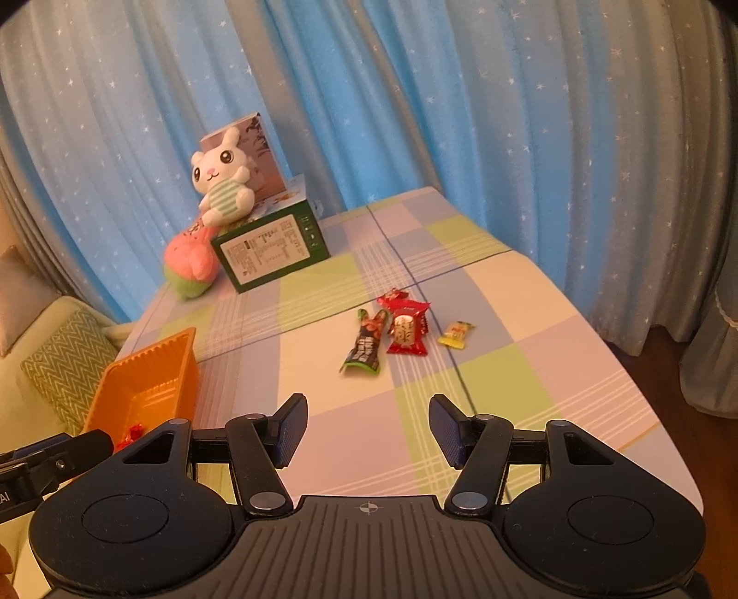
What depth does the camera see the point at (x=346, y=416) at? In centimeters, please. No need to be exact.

37

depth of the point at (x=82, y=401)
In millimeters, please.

973

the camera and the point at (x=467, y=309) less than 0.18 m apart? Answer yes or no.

No

